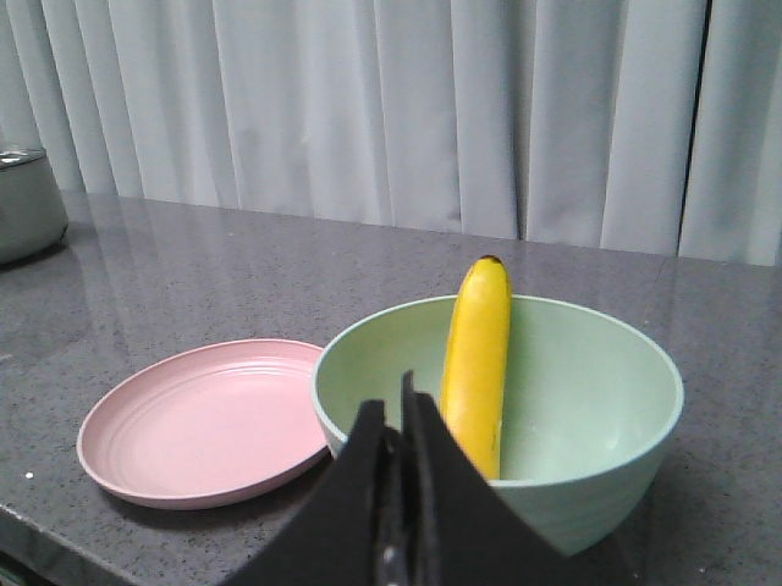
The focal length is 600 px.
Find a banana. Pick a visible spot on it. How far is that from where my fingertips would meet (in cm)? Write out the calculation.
Where the fingertips would meet: at (402, 443), depth ≈ 11.7 cm
Banana: at (477, 353), depth ≈ 38.1 cm
Ahead = object depth - fingertip depth = 38.1 - 11.7 = 26.4 cm
Right of the fingertips ≈ 5.4 cm
Down from the fingertips ≈ 1.5 cm
Distance = √(ahead² + right² + down²) = √(26.4² + 5.4² + 1.5²) = 27.0 cm
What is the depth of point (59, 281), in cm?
80.1
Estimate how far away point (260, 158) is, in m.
1.015
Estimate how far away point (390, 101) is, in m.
0.852
